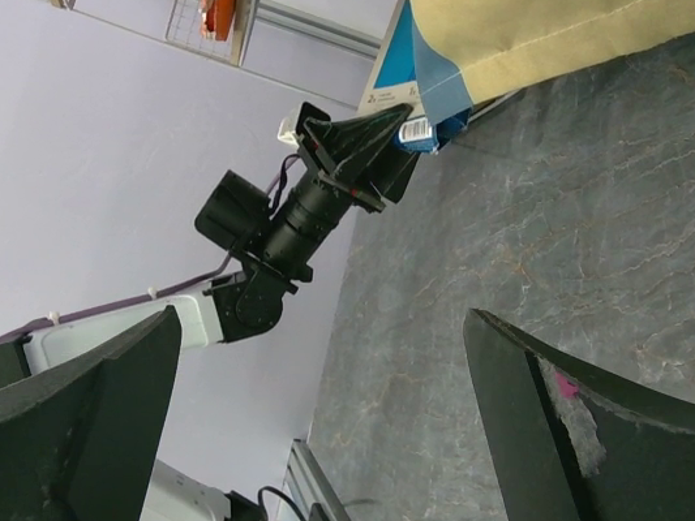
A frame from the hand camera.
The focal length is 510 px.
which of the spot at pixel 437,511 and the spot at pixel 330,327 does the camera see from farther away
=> the spot at pixel 330,327
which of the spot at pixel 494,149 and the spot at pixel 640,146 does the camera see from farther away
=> the spot at pixel 494,149
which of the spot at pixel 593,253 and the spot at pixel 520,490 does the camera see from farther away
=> the spot at pixel 593,253
